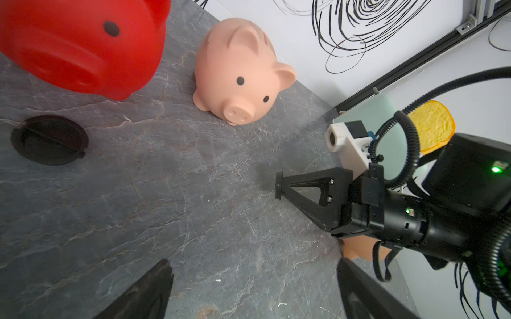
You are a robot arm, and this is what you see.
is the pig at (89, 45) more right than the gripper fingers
nope

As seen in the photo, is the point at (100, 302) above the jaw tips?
nope

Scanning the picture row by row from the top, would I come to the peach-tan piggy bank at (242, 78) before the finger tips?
yep

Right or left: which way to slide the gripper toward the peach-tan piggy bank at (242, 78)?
left

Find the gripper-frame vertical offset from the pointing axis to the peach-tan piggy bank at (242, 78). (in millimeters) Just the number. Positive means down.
-77

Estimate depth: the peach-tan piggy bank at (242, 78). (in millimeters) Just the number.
179

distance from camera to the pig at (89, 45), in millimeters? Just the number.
102

